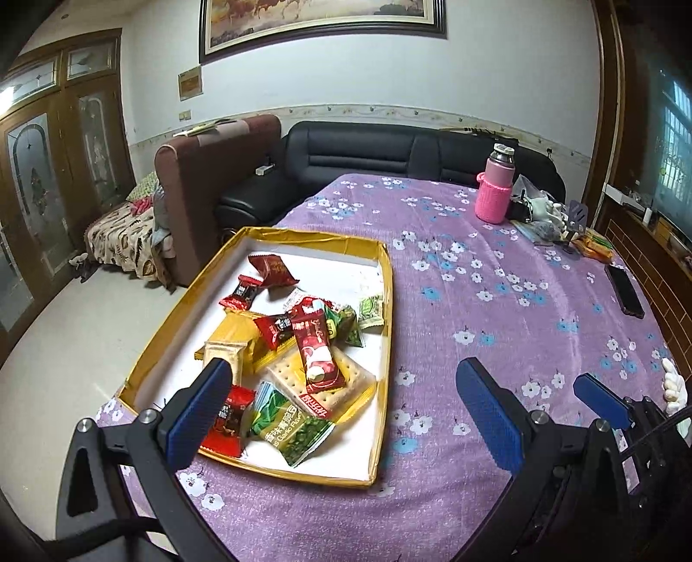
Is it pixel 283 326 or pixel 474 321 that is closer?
pixel 283 326

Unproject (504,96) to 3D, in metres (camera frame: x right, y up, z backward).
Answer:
(1.011, 1.184, -1.124)

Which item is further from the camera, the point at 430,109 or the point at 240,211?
the point at 430,109

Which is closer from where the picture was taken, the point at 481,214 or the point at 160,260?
the point at 481,214

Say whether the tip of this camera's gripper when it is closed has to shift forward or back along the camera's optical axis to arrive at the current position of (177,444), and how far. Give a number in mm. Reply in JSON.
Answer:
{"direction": "back", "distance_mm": 73}

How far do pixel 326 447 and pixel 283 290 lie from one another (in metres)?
0.206

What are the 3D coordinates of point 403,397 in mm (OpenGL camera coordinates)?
(56, -105, -230)

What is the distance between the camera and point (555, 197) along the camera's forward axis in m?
1.171

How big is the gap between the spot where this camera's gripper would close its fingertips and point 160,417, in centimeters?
9.0

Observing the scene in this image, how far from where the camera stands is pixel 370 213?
0.539 metres

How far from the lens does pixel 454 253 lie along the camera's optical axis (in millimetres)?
414

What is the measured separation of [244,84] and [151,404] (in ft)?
7.026

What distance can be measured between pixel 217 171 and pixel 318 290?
1209 mm

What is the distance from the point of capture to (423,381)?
0.243 m

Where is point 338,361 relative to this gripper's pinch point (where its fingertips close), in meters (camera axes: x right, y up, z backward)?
(-0.004, -0.035, -0.108)

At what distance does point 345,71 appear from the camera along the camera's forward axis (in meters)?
1.313

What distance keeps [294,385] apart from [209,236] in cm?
133.2

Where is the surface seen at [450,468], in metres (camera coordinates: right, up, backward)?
(0.088, -0.152, -0.169)

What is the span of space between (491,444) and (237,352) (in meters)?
0.206

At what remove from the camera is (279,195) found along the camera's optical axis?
138.5cm

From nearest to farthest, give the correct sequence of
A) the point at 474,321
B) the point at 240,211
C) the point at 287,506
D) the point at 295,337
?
the point at 287,506 < the point at 295,337 < the point at 474,321 < the point at 240,211

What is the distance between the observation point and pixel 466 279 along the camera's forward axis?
1.216 ft

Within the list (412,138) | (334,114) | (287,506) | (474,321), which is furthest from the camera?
(334,114)

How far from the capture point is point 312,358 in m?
0.226

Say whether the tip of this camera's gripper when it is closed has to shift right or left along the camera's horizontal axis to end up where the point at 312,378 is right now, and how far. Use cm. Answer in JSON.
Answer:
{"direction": "left", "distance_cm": 2.6}

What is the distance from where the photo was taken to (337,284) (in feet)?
1.158

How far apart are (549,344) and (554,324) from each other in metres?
0.049
